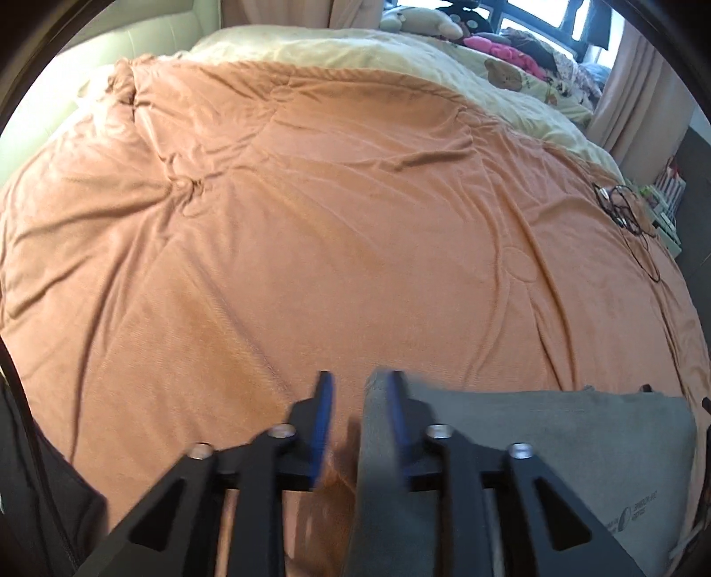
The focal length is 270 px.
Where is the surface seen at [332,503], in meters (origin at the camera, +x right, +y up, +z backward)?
(-0.014, -0.119, -0.132)

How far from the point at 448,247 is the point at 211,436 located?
263mm

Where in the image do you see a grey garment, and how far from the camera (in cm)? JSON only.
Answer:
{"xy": [556, 444], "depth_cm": 14.8}

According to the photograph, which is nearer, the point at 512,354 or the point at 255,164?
the point at 512,354

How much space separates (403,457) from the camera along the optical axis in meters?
0.069

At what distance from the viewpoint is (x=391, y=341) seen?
0.200 m

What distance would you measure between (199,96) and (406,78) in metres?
0.409

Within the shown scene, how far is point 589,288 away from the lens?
0.260 metres

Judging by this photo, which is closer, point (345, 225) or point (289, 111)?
point (345, 225)

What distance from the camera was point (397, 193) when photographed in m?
0.299

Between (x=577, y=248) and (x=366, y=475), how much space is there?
0.401 m

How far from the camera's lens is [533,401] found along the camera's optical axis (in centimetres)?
17.1

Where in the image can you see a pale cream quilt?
(355, 48)

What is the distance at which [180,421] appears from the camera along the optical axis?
0.145m

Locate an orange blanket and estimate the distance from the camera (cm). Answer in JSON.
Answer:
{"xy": [333, 230], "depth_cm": 25.5}

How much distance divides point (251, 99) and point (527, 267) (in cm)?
56.8

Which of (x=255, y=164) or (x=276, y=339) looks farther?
(x=255, y=164)

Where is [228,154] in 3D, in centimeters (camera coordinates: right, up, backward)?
(-18.8, 22.3, -32.6)

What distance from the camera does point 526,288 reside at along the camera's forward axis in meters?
0.245

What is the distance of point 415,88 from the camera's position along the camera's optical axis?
41.5 centimetres
